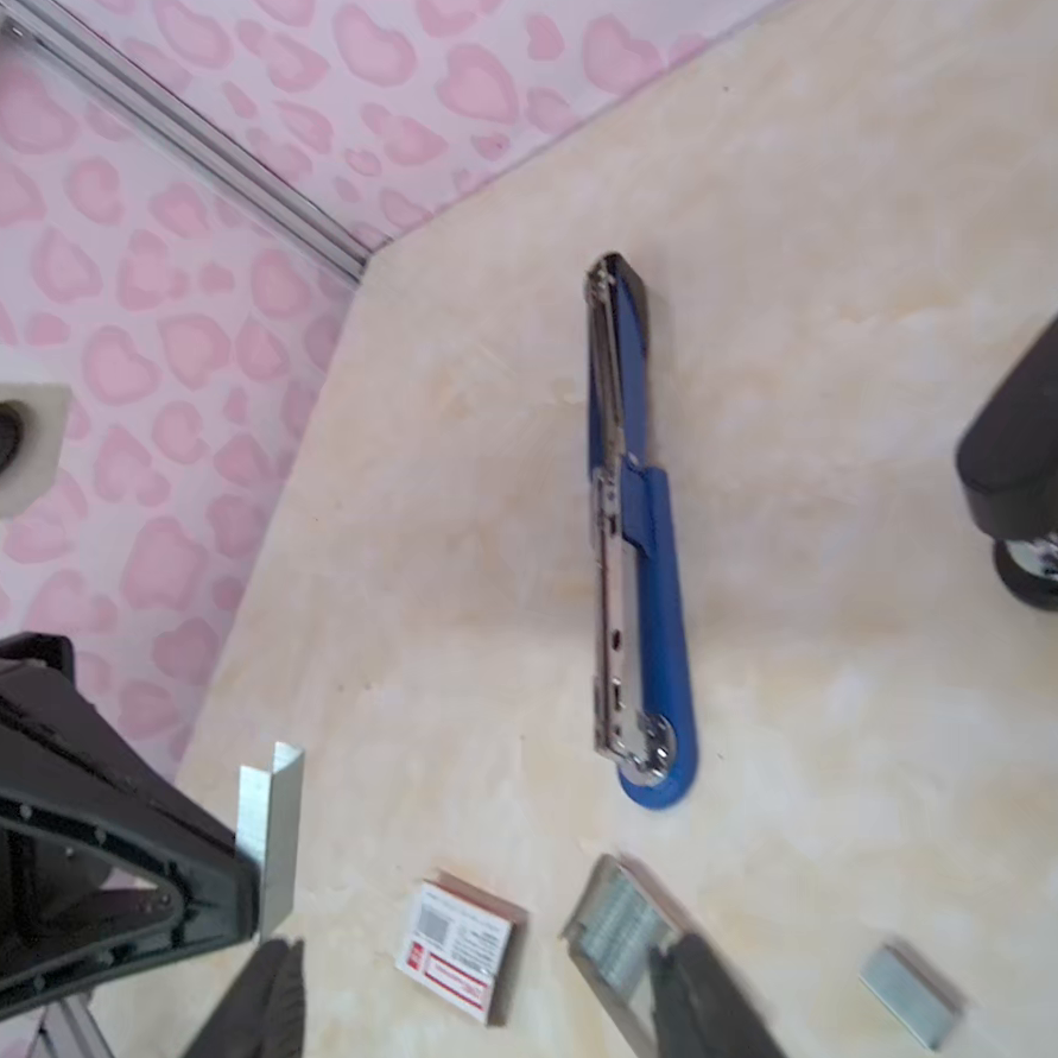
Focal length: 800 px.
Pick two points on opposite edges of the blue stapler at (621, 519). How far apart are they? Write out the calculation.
Physical size ~ 27.9 cm
Endpoints: (592, 267), (654, 807)
Apparent size = sqrt((654 - 592)**2 + (807 - 267)**2) = 544 px
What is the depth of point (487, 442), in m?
0.53
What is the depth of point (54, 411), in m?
0.18
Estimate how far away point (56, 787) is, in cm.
16.2
